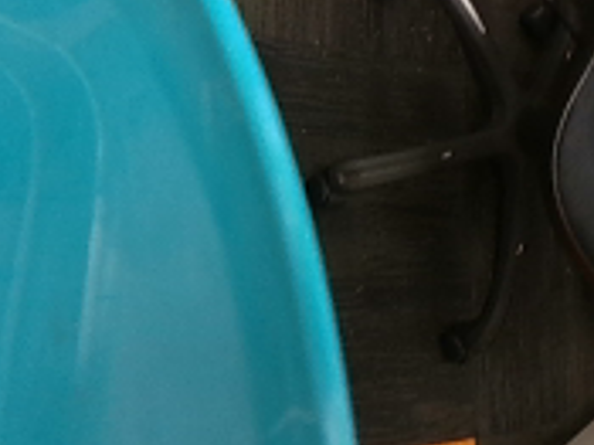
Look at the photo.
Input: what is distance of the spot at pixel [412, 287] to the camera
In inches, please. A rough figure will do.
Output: I'd say 64 inches.
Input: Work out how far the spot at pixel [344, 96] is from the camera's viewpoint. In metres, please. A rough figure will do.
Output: Approximately 1.56 metres.
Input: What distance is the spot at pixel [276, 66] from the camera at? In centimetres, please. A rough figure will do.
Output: It's 148 centimetres away.
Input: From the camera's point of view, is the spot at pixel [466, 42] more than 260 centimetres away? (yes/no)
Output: No.
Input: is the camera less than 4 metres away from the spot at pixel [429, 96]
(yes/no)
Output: Yes.
